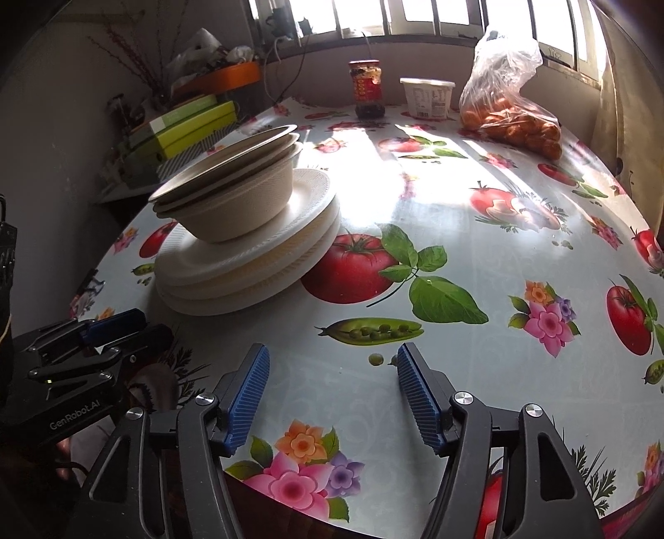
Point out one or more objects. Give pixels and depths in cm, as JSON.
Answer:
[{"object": "tablecloth", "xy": [457, 232], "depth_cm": 18.2}]

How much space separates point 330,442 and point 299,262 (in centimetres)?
10.6

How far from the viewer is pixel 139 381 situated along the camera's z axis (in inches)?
5.14

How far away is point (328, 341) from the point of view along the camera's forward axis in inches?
5.47

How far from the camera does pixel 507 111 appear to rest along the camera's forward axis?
0.946ft

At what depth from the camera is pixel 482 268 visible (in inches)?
6.06

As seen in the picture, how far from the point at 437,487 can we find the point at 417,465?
0.050 ft

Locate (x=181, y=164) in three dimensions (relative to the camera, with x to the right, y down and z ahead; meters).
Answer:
(-0.364, -0.285, 0.494)

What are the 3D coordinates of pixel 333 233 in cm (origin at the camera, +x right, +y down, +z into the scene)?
(0.2, -3.5, 18.0)

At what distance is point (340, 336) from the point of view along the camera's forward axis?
14.0 cm

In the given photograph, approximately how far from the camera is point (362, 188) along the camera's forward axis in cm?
24.5

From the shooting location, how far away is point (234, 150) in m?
0.22

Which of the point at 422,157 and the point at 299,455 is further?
the point at 422,157

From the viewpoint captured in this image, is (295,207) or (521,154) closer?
(295,207)

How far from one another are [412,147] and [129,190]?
0.75 meters

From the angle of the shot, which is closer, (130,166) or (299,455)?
(299,455)

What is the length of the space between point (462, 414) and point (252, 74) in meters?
0.91

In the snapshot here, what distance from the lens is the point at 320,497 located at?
0.08 m
